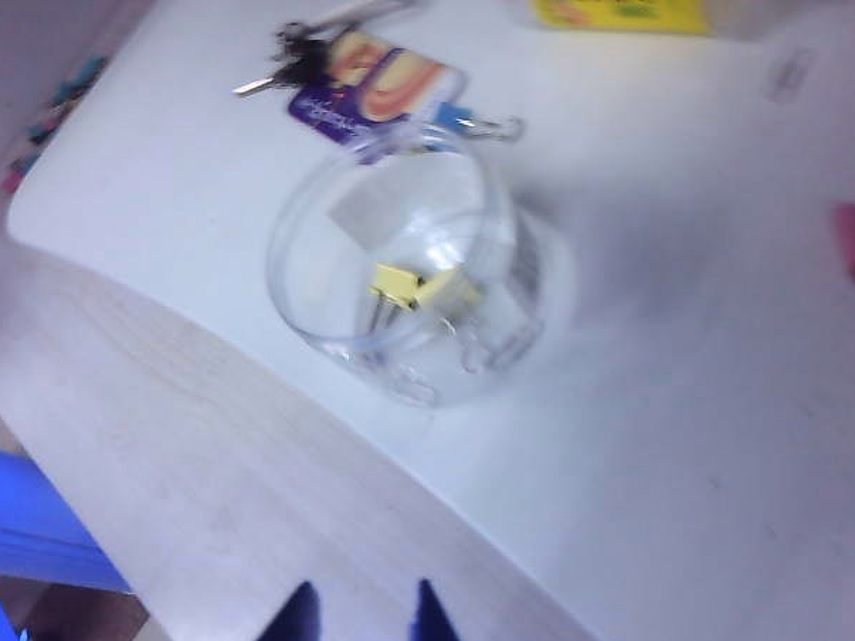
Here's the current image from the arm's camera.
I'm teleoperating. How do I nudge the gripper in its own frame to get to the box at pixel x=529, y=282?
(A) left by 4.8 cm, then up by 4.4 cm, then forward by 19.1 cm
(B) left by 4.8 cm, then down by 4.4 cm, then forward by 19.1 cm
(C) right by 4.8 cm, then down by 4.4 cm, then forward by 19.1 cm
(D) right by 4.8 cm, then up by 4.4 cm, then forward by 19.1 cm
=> (C)
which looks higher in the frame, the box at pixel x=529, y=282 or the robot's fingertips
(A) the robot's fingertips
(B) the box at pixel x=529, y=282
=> (B)
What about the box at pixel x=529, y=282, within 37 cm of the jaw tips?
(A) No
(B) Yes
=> (B)
